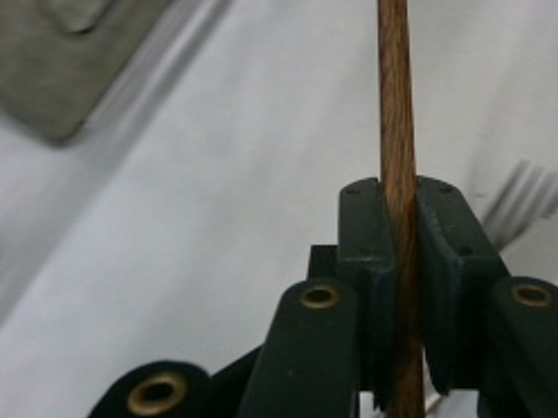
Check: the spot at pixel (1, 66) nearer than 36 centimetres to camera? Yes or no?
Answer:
Yes.
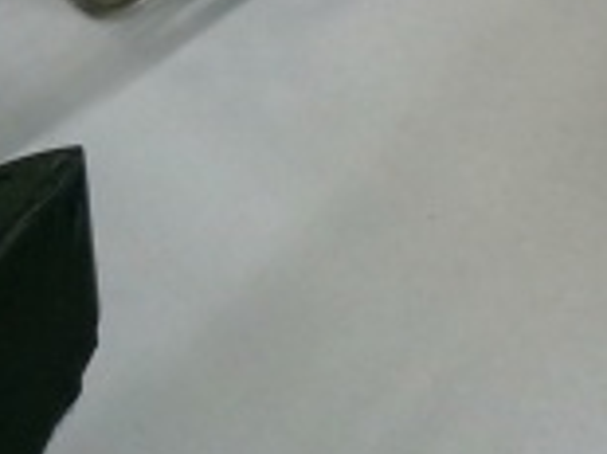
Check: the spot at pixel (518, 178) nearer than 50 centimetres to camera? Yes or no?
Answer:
Yes.
